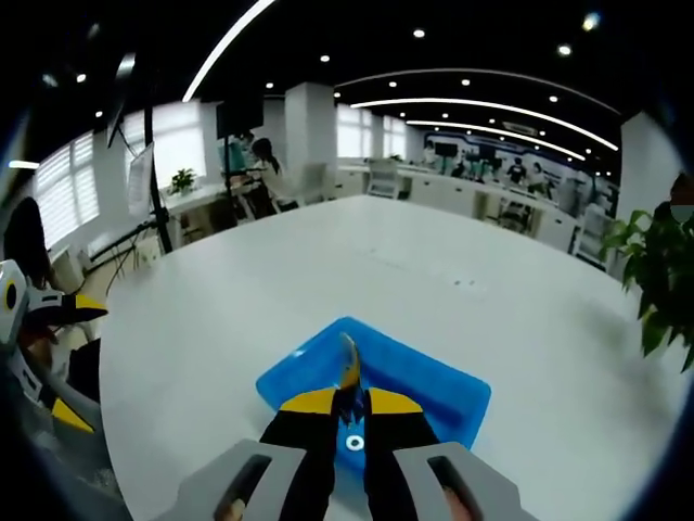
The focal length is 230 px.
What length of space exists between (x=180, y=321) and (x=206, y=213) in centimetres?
270.4

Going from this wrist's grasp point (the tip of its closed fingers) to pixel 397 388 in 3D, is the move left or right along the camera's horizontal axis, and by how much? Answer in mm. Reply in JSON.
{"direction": "right", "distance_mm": 45}

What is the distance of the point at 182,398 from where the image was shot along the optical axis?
0.599ft

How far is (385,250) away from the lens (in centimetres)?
52.0

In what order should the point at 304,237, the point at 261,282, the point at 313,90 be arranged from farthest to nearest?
the point at 313,90
the point at 304,237
the point at 261,282

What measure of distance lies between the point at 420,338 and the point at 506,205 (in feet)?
13.13

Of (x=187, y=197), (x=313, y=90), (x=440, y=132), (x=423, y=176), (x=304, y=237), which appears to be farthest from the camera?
(x=440, y=132)

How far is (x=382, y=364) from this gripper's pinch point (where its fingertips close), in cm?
10.7

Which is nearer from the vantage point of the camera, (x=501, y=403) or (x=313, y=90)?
(x=501, y=403)

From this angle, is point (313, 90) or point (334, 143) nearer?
point (313, 90)

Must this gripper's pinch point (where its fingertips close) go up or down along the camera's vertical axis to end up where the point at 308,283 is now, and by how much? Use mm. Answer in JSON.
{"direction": "up", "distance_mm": 50}

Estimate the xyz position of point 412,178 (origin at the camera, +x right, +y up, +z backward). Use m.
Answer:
(0.734, 1.156, -2.450)

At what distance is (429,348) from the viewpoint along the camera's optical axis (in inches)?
10.53

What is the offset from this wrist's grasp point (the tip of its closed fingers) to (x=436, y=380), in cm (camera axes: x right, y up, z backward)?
(7.6, -3.4, -6.3)

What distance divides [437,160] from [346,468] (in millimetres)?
5667

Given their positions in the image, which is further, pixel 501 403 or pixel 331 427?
pixel 501 403

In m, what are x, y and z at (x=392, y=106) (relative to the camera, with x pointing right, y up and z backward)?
(1.077, 4.362, -4.633)

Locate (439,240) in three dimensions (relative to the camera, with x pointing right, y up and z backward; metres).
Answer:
(0.245, 0.101, -0.590)

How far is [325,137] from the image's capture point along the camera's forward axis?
359.3cm

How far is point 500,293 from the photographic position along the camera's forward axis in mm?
369

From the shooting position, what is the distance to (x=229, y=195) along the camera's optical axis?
1590 millimetres

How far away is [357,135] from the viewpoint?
16.007 ft

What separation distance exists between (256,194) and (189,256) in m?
1.96

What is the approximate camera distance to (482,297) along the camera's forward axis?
0.36m

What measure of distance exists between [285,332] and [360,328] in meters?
0.12

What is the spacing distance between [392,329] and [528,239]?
741 millimetres

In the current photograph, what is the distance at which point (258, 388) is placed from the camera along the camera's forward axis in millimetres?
162
